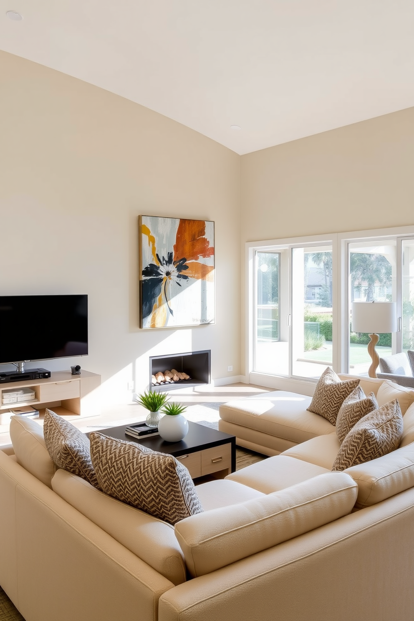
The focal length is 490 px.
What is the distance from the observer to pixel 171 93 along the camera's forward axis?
5703mm

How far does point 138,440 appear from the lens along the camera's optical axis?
344 centimetres

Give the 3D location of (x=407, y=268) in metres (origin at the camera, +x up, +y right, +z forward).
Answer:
(0.46, 2.24, 5.47)

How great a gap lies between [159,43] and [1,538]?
4.37 metres

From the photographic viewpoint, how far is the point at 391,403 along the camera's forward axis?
102 inches

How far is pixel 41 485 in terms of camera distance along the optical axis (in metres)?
2.01

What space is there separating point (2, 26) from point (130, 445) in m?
4.56

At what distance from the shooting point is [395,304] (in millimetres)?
4836

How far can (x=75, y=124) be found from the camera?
5633 mm

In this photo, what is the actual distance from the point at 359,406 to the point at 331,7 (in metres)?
3.01

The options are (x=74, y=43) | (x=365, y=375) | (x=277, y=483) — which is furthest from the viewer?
(x=365, y=375)

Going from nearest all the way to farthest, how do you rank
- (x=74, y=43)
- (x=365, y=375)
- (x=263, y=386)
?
(x=74, y=43) < (x=365, y=375) < (x=263, y=386)

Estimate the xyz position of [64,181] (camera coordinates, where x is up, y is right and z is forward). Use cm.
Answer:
(147, -162, 556)

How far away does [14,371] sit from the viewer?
5297 millimetres

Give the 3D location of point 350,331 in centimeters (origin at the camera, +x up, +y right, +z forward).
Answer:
(-27, 179, 609)

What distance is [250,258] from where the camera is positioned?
23.9ft

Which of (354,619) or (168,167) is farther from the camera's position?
(168,167)

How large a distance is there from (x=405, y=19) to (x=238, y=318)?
14.7 ft

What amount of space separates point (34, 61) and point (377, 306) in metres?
4.45

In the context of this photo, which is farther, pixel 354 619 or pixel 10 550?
pixel 10 550

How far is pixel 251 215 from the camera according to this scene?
23.6 ft

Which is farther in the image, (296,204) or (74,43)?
(296,204)

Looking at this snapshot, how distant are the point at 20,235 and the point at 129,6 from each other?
8.14 feet
